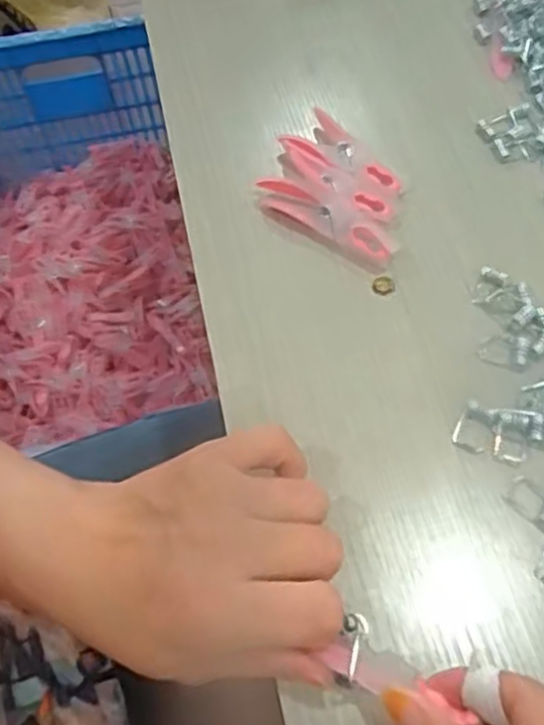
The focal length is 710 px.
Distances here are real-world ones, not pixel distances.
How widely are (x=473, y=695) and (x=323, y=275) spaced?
19.9cm

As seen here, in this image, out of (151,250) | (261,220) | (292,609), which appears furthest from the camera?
(151,250)

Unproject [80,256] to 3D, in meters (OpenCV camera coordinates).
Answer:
(-0.281, -0.164, 1.043)

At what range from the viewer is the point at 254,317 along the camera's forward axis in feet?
1.229

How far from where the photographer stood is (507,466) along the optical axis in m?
0.325

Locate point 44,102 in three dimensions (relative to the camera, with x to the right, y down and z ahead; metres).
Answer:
(-0.356, -0.411, 1.065)

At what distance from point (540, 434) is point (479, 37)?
27.9 cm

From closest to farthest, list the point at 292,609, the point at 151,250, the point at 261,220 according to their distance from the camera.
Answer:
the point at 292,609 → the point at 261,220 → the point at 151,250

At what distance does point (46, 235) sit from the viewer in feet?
3.483

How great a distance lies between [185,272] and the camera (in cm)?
103.3

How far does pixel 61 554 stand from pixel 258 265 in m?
0.172

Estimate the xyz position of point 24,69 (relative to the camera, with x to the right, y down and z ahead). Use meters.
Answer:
(-0.368, -0.440, 1.004)

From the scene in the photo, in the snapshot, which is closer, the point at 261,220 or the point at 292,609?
the point at 292,609

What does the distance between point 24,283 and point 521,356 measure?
83.8cm

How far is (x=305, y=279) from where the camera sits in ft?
1.236

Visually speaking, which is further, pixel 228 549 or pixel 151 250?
pixel 151 250

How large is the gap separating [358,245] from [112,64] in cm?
81.2

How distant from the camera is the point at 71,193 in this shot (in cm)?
112.5

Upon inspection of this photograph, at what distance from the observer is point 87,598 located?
0.294m

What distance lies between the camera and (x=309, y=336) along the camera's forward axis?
1.194ft

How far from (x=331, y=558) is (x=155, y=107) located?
98.4 centimetres

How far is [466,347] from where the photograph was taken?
352 millimetres

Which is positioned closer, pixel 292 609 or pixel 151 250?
pixel 292 609
